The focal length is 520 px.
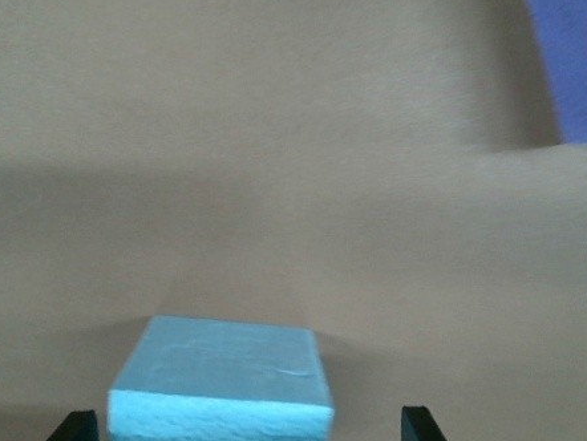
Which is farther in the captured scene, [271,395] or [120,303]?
[120,303]

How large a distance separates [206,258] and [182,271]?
10 millimetres

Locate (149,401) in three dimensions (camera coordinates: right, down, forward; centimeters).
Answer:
(-3.5, 4.4, 12.3)

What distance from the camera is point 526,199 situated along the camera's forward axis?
19.4 centimetres

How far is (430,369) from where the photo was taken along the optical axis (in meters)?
0.201

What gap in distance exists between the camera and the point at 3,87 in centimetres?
17.6

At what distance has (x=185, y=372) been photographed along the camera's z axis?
13.8 centimetres

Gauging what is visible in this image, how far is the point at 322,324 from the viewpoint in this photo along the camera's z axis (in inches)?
7.68

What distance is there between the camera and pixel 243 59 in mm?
181

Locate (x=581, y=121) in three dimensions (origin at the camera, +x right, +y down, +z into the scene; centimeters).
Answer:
(9.9, -3.4, 17.8)

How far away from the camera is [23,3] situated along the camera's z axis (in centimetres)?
17.3

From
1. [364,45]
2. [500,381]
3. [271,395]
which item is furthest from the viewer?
[500,381]

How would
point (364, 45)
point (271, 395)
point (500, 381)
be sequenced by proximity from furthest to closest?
point (500, 381), point (364, 45), point (271, 395)

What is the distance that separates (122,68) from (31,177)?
51 millimetres

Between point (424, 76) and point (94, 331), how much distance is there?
0.501 feet

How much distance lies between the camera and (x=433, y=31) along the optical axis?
18.4 cm

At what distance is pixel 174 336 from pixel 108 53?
10.0 cm

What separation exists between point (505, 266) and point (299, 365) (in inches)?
3.69

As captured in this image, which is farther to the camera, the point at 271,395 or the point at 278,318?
the point at 278,318

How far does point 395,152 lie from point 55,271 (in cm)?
13.2

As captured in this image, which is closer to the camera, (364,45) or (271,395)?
(271,395)

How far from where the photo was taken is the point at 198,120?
18.2 cm

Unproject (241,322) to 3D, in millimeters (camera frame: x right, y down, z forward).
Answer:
(-20, 38, 193)
